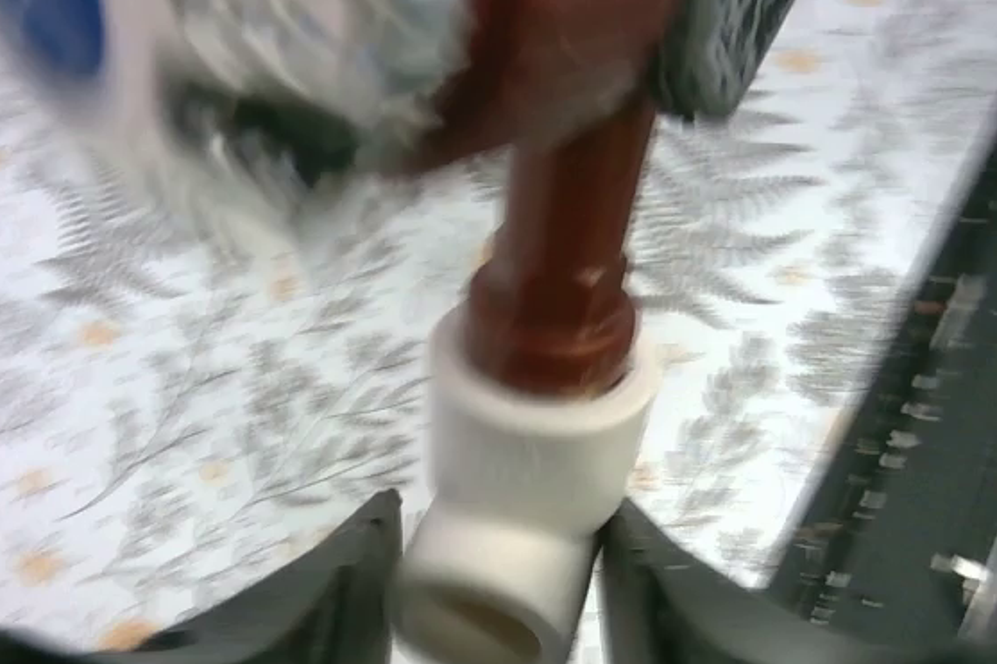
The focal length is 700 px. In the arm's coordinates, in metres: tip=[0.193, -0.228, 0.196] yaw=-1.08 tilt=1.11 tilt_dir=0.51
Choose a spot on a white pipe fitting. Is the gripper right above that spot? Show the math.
White pipe fitting: pixel (528, 469)
Spot straight below the gripper: (500, 509)
Offset right in the picture ~ 0.008 m
Offset up in the picture ~ 0.002 m
Picture right, in the arm's axes = (cos(yaw), sin(yaw)) = (cos(-1.08), sin(-1.08)) = (0.471, -0.882)
Picture up, in the arm's axes = (-sin(yaw), cos(yaw)) = (0.882, 0.471)
Move = offset right * picture right + offset up * picture up = 0.008 * (0.471, -0.882) + 0.002 * (0.882, 0.471) = (0.006, -0.006) m
Target = tip + move = (0.193, -0.228) + (0.006, -0.006) = (0.199, -0.234) m
Distance to move = sqrt(0.006**2 + (-0.006)**2) = 0.008 m
Lined up (within 0.02 m)? 0.008 < 0.02, so yes
